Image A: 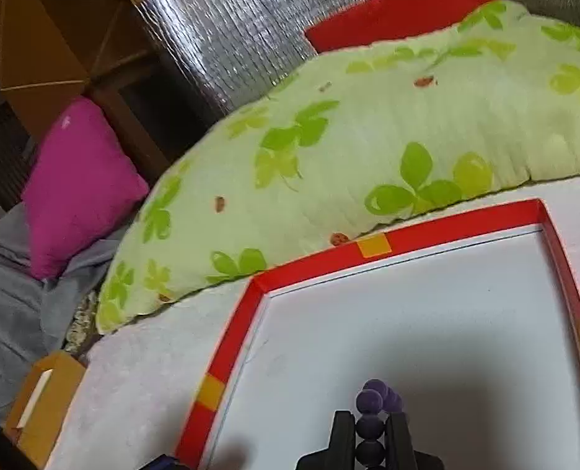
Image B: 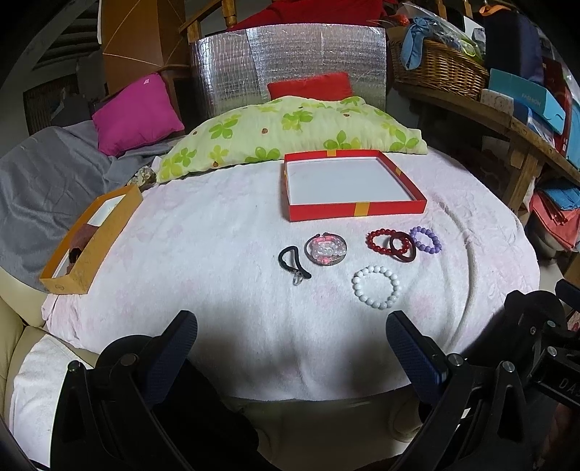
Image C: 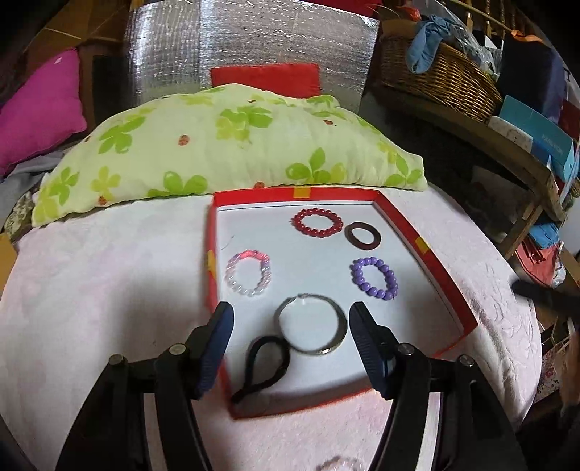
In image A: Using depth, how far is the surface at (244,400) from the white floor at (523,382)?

20.6 cm

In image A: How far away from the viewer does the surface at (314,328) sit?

29.4 cm

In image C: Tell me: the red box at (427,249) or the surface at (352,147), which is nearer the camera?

the red box at (427,249)

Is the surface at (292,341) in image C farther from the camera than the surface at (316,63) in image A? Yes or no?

no

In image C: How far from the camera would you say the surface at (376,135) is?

43.6 cm

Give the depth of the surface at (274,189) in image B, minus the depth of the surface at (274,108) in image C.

11.5 cm

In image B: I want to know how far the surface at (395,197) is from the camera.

41.7 cm

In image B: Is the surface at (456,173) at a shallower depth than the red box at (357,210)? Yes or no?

no

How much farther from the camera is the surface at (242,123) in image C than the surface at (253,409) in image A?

6.2 cm

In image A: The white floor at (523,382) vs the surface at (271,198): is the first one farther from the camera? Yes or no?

no

